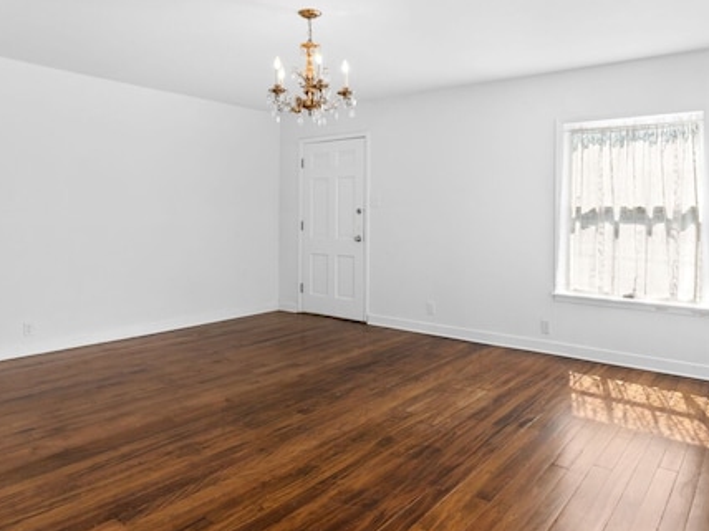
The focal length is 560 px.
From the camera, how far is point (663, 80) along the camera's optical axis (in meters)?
4.56

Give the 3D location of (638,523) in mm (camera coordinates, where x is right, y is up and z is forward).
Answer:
(1184, -1070, 2494)

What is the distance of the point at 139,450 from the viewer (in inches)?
122

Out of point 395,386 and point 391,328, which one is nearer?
point 395,386

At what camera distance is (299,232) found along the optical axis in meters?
7.17

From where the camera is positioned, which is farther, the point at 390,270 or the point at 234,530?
the point at 390,270

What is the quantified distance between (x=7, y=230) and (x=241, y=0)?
310cm

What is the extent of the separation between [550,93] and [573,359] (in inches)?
95.7

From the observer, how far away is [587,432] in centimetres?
345

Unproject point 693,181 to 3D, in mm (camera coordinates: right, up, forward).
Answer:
(2722, 693, 4559)

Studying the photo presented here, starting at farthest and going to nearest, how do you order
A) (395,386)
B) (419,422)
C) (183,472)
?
(395,386) > (419,422) > (183,472)

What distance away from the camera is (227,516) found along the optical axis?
2458mm

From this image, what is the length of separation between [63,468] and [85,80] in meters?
3.83

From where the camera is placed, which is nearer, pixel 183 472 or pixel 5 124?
pixel 183 472

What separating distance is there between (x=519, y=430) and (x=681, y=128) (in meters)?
2.93

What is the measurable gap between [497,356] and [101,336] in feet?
12.5

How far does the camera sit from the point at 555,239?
520cm

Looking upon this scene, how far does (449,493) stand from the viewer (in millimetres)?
2695

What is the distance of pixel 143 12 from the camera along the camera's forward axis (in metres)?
3.46

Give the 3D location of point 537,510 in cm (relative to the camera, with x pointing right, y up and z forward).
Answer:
(79, -105, 256)

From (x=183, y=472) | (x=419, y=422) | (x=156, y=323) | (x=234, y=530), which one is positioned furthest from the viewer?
(x=156, y=323)

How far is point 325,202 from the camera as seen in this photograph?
271 inches

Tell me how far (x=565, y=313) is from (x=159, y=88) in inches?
183
